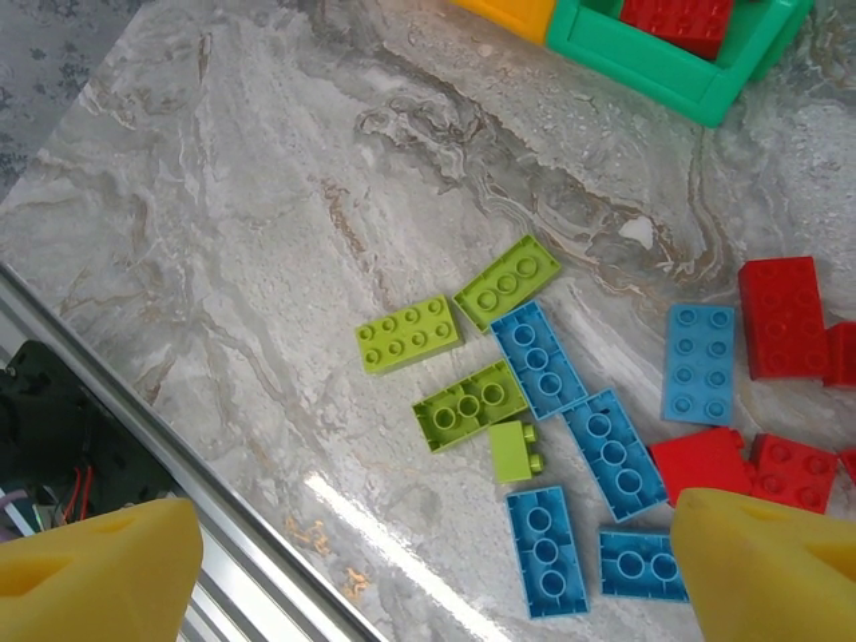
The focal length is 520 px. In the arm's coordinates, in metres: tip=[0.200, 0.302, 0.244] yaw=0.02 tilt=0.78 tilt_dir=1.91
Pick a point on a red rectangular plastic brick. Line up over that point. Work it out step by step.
Red rectangular plastic brick: at (780, 297)
Going straight down, the gripper lands at: (550, 488)
Error right in the picture ≈ 0.128 m
Error up in the picture ≈ 0.093 m
Picture right, in the arm's axes = (cos(yaw), sin(yaw)) = (cos(0.02), sin(0.02)) = (1.000, 0.020)
Picture up, in the arm's axes = (-sin(yaw), cos(yaw)) = (-0.020, 1.000)
Move = error right × picture right + error up × picture up = 0.128 × (1.000, 0.020) + 0.093 × (-0.020, 1.000) = (0.126, 0.096) m
Goal = tip + move = (0.200, 0.302) + (0.126, 0.096) = (0.326, 0.398) m
Distance to move = √(0.126² + 0.096²) = 0.158 m
Lined up to begin with (within 0.02 m)? 0.158 ≥ 0.02, so no
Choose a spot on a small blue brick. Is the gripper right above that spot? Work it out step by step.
Small blue brick: at (551, 574)
Going straight down, the gripper lands at: (550, 488)
Error right in the picture ≈ -0.003 m
Error up in the picture ≈ -0.044 m
Picture right, in the arm's axes = (cos(yaw), sin(yaw)) = (cos(0.02), sin(0.02)) = (1.000, 0.020)
Picture up, in the arm's axes = (-sin(yaw), cos(yaw)) = (-0.020, 1.000)
Move = error right × picture right + error up × picture up = -0.003 × (1.000, 0.020) + (-0.044) × (-0.020, 1.000) = (-0.002, -0.044) m
Goal = tip + move = (0.200, 0.302) + (-0.002, -0.044) = (0.198, 0.258) m
Distance to move = √((-0.002)² + (-0.044)²) = 0.044 m
Lined up (within 0.02 m)? 0.044 ≥ 0.02, so no
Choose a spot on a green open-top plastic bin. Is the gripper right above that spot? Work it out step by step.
Green open-top plastic bin: at (586, 32)
Going straight down, the gripper lands at: (550, 488)
Error right in the picture ≈ 0.048 m
Error up in the picture ≈ 0.264 m
Picture right, in the arm's axes = (cos(yaw), sin(yaw)) = (cos(0.02), sin(0.02)) = (1.000, 0.020)
Picture up, in the arm's axes = (-sin(yaw), cos(yaw)) = (-0.020, 1.000)
Move = error right × picture right + error up × picture up = 0.048 × (1.000, 0.020) + 0.264 × (-0.020, 1.000) = (0.043, 0.265) m
Goal = tip + move = (0.200, 0.302) + (0.043, 0.265) = (0.243, 0.567) m
Distance to move = √(0.043² + 0.265²) = 0.268 m
Lined up (within 0.02 m)? 0.268 ≥ 0.02, so no
